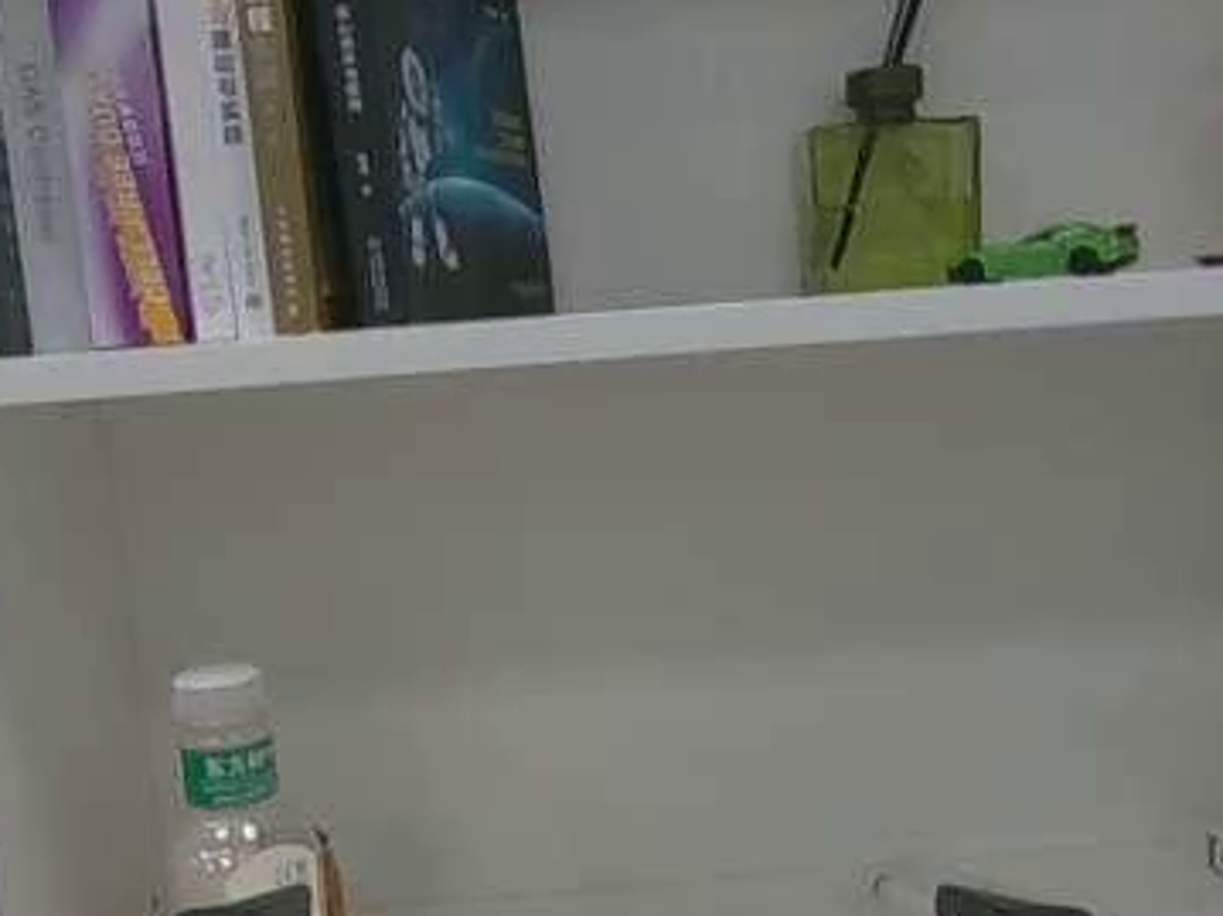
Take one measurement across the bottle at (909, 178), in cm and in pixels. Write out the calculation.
Real span ≈ 9.1 cm
Endpoints: (805, 178), (979, 178)
Apparent span = 979 - 805 = 174 px
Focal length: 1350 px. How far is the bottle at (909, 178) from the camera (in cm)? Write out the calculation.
Distance = focal length × real span / apparent span = 1350 × 9.1 / 174 = 70.6 cm
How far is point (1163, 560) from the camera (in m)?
0.788
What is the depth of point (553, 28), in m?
0.716
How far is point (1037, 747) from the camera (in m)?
0.809
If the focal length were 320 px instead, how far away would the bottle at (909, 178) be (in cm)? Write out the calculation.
Distance = focal length × real span / apparent span = 320 × 9.1 / 174 = 16.7 cm
